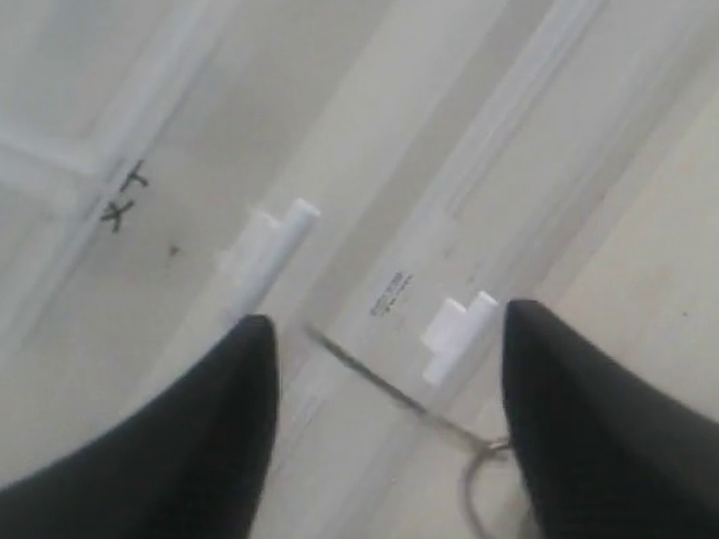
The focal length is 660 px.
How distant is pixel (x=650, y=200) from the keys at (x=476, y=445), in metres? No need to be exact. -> Around 0.09m, point to point.
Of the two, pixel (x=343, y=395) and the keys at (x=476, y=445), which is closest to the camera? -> The keys at (x=476, y=445) is the nearer one.
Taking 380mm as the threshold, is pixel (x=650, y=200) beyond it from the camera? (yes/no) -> No
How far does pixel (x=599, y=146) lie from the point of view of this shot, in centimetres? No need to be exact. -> Pixel (x=599, y=146) sits about 21cm away.
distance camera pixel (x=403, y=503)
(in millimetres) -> Estimated at 220mm.
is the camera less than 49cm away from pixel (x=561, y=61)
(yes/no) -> Yes
